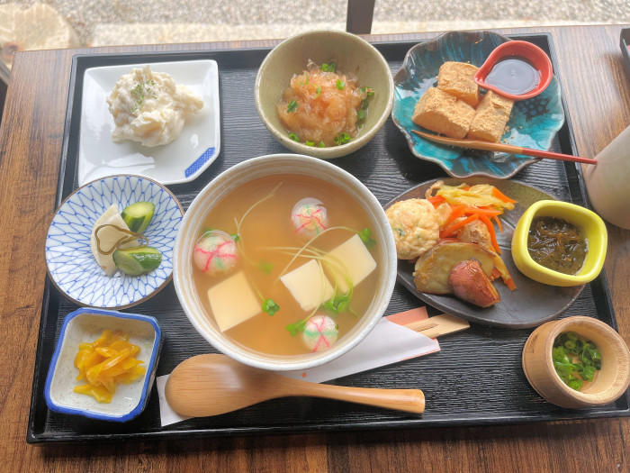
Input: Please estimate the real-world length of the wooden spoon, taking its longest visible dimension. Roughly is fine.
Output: Approx. 20 cm
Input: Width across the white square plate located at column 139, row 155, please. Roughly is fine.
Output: Approx. 13 cm
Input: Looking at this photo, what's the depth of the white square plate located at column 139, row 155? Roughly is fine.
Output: Approx. 52 cm
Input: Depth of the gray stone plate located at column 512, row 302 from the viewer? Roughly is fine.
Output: Approx. 47 cm
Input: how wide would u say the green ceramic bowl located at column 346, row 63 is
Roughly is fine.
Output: Approx. 12 cm
